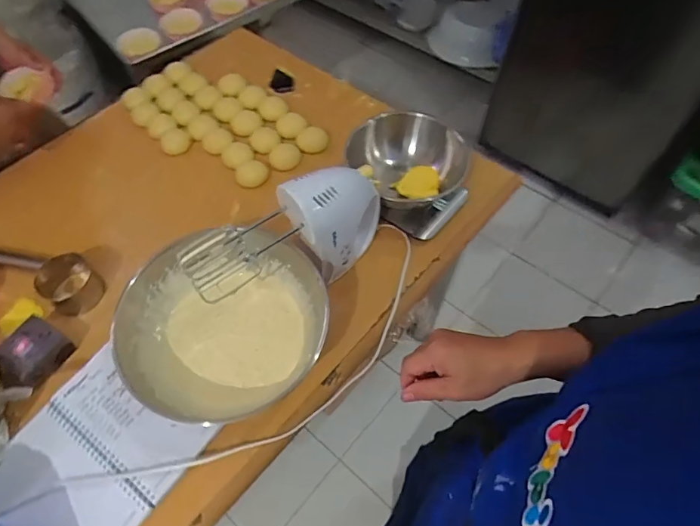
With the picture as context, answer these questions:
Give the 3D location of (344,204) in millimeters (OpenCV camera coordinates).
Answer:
(-8, -71, 560)

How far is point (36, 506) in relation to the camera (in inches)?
20.40

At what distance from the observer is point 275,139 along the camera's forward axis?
844 mm

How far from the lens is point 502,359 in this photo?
1.398ft

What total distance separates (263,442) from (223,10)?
1073mm

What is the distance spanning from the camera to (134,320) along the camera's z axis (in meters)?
0.581

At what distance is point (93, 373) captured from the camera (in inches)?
23.74

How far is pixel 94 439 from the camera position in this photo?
560 millimetres

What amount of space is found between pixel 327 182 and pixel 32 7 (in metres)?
1.607

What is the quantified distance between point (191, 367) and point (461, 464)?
35.2 centimetres

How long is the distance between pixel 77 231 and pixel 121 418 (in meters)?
0.390

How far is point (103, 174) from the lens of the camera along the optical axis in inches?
31.81

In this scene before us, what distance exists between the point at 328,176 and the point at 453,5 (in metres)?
1.798

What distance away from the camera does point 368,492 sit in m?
1.219

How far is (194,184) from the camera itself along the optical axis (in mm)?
815

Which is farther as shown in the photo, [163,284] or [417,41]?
[417,41]

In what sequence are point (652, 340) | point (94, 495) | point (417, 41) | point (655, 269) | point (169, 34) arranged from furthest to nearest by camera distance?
point (417, 41)
point (655, 269)
point (169, 34)
point (94, 495)
point (652, 340)

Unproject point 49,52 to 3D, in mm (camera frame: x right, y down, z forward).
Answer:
(-1092, -760, 1606)

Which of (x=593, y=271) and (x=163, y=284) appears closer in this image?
(x=163, y=284)

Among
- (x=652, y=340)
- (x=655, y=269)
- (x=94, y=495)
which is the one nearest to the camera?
(x=652, y=340)

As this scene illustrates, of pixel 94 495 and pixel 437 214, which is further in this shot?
pixel 437 214

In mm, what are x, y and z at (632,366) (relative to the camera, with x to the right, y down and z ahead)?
(231, 86, 389)

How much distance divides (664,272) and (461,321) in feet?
2.459
